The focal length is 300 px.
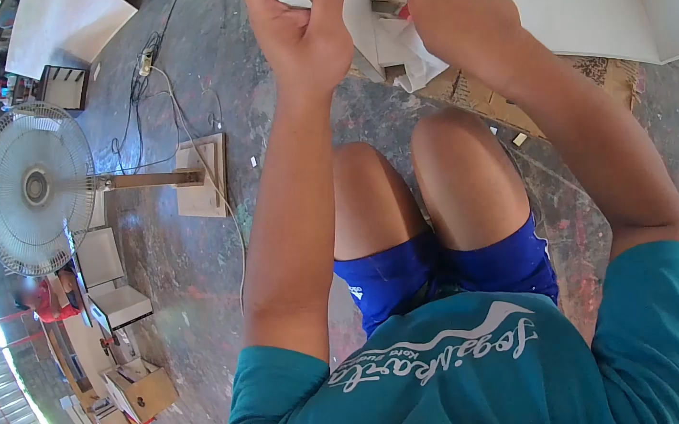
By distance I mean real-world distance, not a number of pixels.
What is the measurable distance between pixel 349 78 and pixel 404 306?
65.3 centimetres

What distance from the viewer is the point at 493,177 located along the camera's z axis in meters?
0.370

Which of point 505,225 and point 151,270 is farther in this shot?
point 151,270

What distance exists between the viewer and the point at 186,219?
1207mm

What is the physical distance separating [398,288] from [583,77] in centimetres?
41.5

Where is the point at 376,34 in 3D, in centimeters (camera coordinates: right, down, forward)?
(4.1, -23.6, 33.8)

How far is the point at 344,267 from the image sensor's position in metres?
0.502

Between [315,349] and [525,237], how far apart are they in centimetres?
36.6

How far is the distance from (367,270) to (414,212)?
0.129m

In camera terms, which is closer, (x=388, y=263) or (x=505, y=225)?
(x=505, y=225)

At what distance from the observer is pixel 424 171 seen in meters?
0.420

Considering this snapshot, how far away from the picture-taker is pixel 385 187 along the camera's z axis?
0.463m

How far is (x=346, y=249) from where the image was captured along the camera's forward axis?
1.579 ft

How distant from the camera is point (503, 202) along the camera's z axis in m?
0.377

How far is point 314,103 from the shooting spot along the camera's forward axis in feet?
0.726

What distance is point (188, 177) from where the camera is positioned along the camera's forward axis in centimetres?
105.4

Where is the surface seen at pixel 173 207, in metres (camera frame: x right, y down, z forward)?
(-0.800, -0.014, 1.248)

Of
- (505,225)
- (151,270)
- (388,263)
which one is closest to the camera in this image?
(505,225)

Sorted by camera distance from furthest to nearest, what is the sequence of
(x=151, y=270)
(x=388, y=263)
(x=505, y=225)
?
1. (x=151, y=270)
2. (x=388, y=263)
3. (x=505, y=225)

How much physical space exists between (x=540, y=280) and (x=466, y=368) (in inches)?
11.49

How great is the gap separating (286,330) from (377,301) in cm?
23.7

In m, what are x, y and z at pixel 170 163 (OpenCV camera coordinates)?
(-0.827, -0.221, 1.245)
